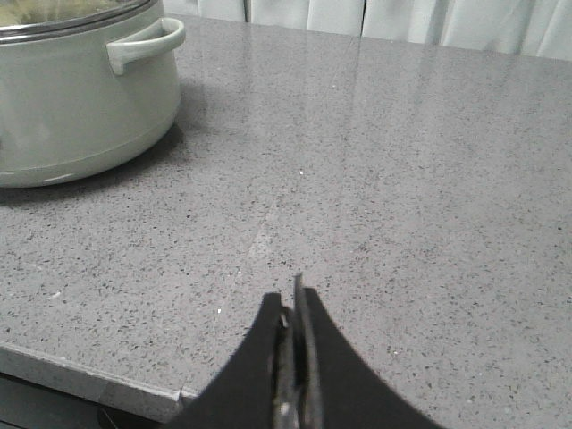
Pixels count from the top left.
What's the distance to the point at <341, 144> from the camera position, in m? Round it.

Approximately 0.46 m

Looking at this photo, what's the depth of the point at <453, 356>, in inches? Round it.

Approximately 11 in

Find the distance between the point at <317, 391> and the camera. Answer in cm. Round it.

Approximately 7 cm

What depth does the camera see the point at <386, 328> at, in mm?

Approximately 286 mm

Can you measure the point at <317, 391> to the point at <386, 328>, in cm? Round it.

Approximately 23 cm

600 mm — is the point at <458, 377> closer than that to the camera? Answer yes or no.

Yes

